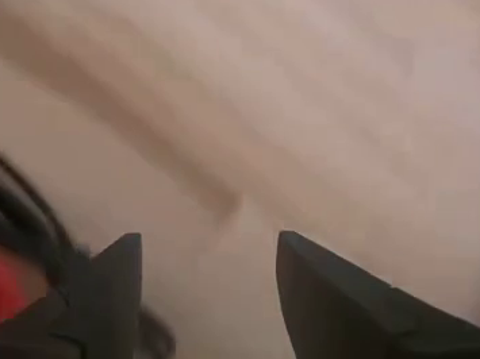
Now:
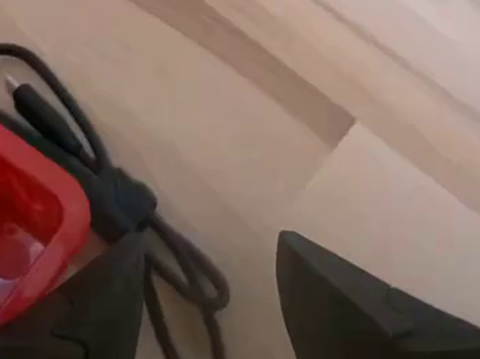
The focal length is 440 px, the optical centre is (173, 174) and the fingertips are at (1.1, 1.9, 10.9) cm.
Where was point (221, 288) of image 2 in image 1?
[169, 343]
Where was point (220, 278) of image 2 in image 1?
[168, 334]
